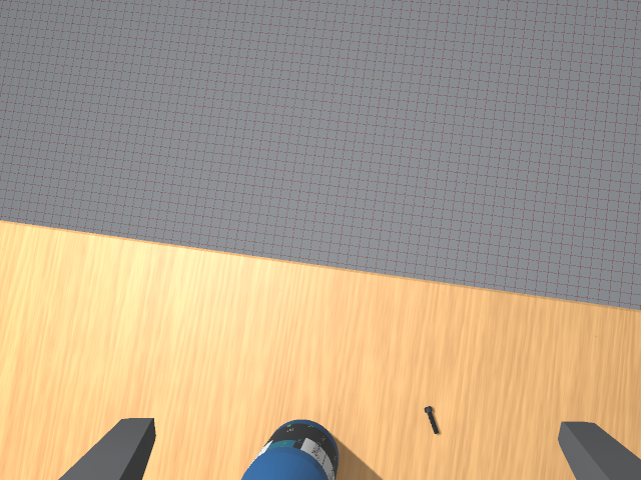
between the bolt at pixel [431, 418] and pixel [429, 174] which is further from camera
Pixel [429, 174], by depth.

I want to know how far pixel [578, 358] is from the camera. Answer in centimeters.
42.3 cm.

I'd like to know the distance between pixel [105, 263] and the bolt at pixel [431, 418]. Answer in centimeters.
Estimated: 30.1 cm.

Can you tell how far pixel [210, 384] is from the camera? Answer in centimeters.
45.0 cm or so.

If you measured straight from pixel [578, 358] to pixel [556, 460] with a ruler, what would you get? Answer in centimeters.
8.0 cm or so.

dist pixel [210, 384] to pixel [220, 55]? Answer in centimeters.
It's about 122.0 cm.

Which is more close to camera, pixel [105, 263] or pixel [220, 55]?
Closer: pixel [105, 263]

